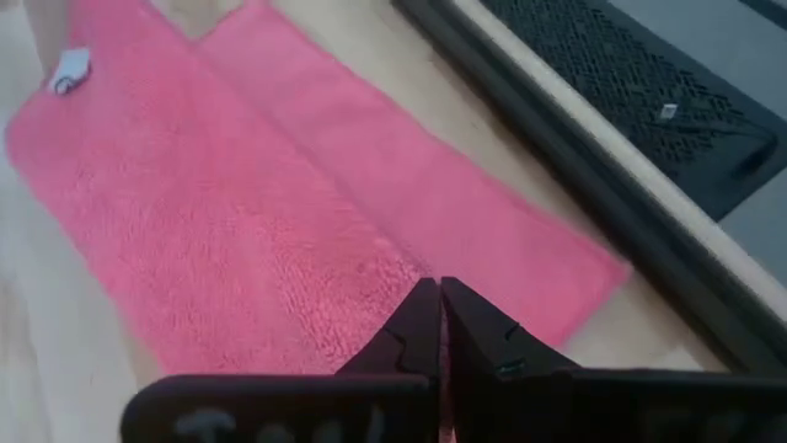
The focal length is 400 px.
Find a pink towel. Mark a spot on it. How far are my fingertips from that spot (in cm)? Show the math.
Where the fingertips would meet: pixel (432, 292), depth ≈ 10.9 cm
Pink towel: pixel (482, 239), depth ≈ 19.7 cm
Forward = object depth - fingertip depth = 19.7 - 10.9 = 8.8 cm
Right of the fingertips ≈ 3.3 cm
Down from the fingertips ≈ -1.1 cm
Straight-line distance = √(forward² + right² + down²) = √(8.8² + 3.3² + (-1.1)²) = 9.5 cm
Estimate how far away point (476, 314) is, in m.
0.08
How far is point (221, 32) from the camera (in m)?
0.28
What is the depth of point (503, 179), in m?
0.21
